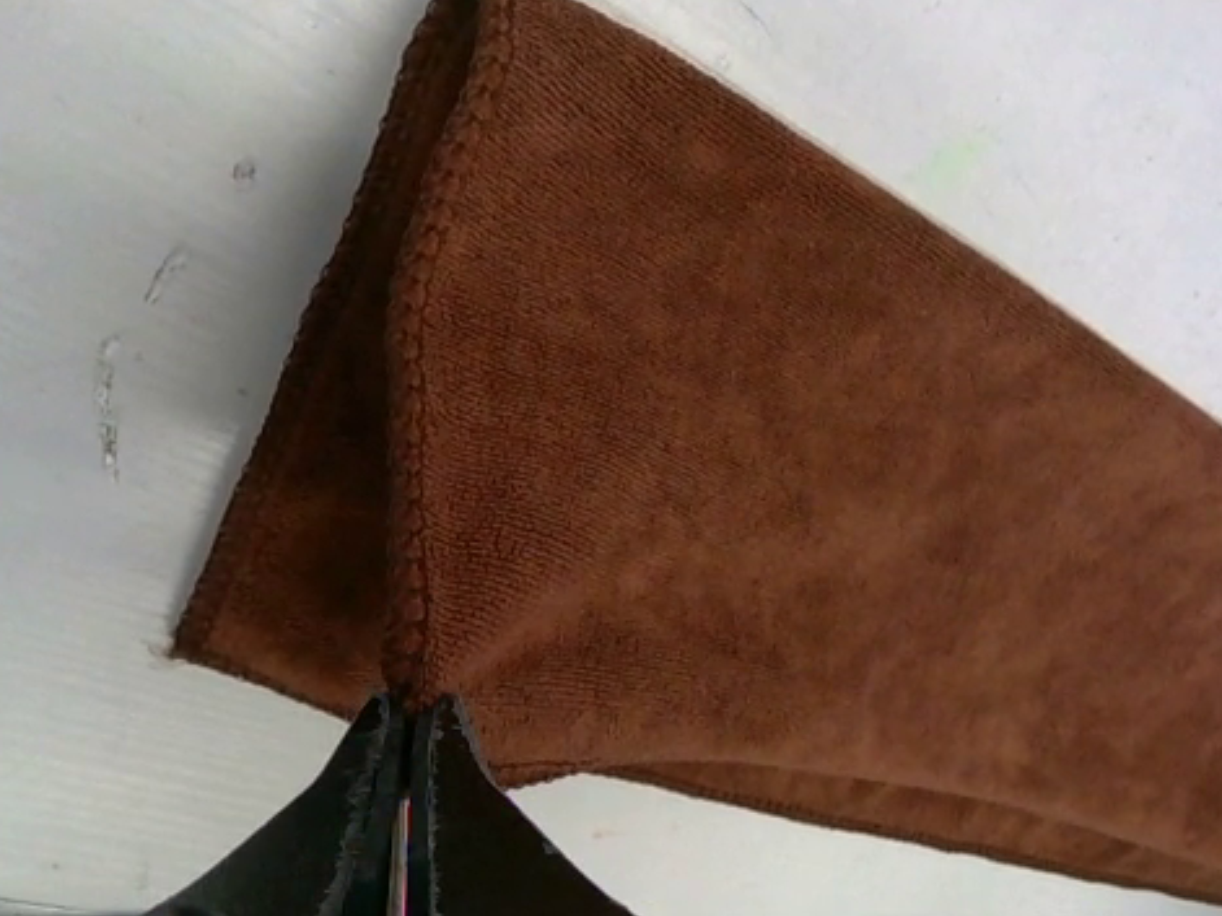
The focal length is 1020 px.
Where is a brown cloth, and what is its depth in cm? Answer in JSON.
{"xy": [670, 450], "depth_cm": 21.4}
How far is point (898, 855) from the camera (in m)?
0.34
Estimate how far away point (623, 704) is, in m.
0.23
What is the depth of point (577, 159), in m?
0.18
